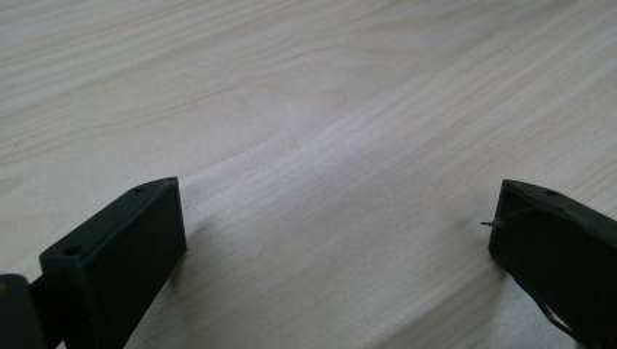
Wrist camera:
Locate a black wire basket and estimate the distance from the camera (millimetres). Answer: The camera can't see the black wire basket from here.
Please tell me the depth of the wooden table at pixel (328, 87) as seen from the camera. Answer: Estimated at 128 mm.
Range to the spot at (264, 179)? Answer: The camera is 111 mm from the spot at (264, 179).
From the viewpoint of this shot, is the spot at (402, 28) under 72 mm away? Write 1 for yes and 0 for no. Answer: 0
